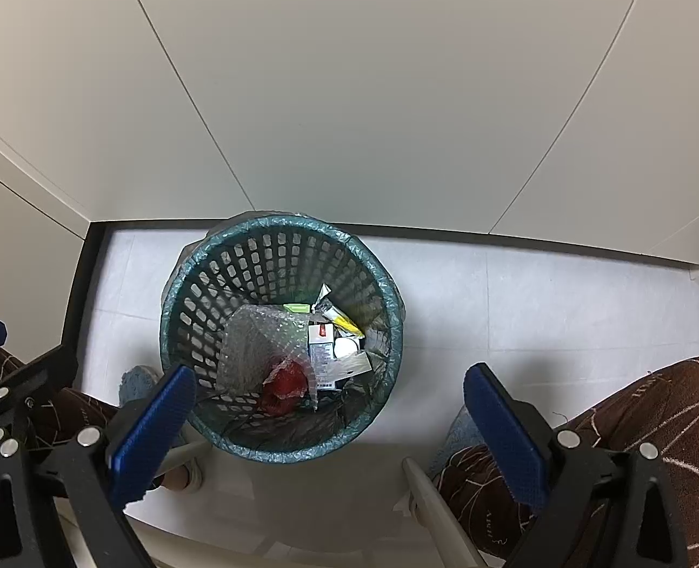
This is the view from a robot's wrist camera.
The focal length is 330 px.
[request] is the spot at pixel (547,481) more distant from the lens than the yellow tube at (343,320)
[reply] No.
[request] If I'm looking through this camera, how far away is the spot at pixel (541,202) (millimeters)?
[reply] Roughly 404mm.
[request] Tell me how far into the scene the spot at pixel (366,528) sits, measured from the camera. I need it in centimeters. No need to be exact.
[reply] That's 50cm.
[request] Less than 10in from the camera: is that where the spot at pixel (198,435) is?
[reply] No.
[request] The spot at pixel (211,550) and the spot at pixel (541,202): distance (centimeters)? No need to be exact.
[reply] Just about 87cm.
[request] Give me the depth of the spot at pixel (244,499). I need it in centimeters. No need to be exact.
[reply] 52cm from the camera.
